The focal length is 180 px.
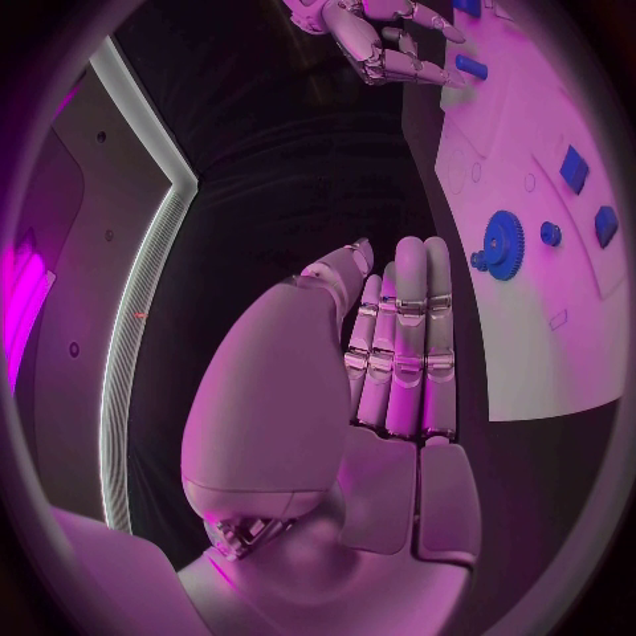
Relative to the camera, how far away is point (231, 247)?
900mm

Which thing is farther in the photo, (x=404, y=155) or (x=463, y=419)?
(x=404, y=155)

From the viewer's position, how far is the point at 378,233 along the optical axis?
2.252 feet

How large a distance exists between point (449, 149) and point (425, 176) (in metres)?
0.171

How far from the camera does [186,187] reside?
1.218 metres

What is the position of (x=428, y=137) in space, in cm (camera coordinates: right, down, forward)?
(24.6, -33.2, 28.8)

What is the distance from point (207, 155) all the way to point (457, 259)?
191.7cm

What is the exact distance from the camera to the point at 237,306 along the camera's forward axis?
30.29 inches

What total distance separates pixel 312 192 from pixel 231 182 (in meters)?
0.747

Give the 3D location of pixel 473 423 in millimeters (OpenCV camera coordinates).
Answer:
(230, 126, 197)

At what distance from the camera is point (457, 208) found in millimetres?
228

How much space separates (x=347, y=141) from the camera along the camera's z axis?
0.865 metres

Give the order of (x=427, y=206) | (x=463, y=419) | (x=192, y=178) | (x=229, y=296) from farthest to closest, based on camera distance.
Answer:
(x=192, y=178)
(x=229, y=296)
(x=427, y=206)
(x=463, y=419)

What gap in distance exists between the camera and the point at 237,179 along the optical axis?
3.583 feet

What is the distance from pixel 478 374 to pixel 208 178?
1.973 metres

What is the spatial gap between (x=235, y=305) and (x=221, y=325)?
0.098 m

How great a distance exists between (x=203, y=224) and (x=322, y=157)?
890 millimetres

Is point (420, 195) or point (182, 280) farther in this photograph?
point (182, 280)

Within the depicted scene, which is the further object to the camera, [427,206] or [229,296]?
[229,296]

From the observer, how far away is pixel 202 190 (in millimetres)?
1246

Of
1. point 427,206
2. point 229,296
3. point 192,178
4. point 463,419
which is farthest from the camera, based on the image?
point 192,178

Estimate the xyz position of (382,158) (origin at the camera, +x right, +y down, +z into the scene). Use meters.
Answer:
(0.328, -0.686, 0.789)

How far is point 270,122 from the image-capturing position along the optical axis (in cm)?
96.8
